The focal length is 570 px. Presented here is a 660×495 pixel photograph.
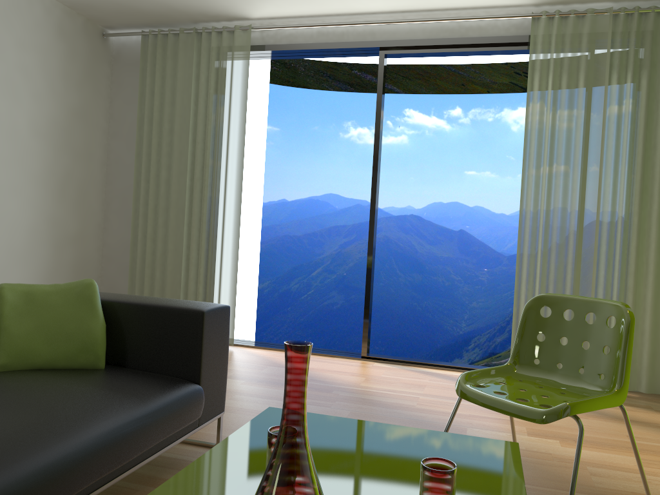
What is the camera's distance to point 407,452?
159cm

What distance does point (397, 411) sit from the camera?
10.3 feet

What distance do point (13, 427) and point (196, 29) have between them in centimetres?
389

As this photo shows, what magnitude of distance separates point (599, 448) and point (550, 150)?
2060mm

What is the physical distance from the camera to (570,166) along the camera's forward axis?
13.0ft

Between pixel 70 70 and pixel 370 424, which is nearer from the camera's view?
pixel 370 424

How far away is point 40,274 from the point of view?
441 cm

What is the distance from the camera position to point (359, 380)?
12.5 feet

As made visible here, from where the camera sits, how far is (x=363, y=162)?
10623mm

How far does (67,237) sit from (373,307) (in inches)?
266

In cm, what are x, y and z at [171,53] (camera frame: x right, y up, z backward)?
(-132, 162, -476)

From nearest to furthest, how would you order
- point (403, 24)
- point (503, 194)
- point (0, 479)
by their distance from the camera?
point (0, 479) < point (403, 24) < point (503, 194)

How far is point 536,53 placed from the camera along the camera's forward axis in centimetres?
402

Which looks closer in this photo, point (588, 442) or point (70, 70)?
point (588, 442)

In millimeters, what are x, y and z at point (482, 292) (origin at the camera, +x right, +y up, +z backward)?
(2720, -811, -10198)

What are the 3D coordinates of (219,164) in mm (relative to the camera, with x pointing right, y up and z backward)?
(-898, 673, -4643)

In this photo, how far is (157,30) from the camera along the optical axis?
4.93m

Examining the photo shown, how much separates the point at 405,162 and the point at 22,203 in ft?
24.3

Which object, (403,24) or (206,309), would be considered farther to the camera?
(403,24)

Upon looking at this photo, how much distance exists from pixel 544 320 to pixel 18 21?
4.02 m

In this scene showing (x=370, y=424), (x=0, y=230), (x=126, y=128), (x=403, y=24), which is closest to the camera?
(x=370, y=424)

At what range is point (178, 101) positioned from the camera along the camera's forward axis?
4.72 metres

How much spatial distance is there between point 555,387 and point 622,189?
2182mm
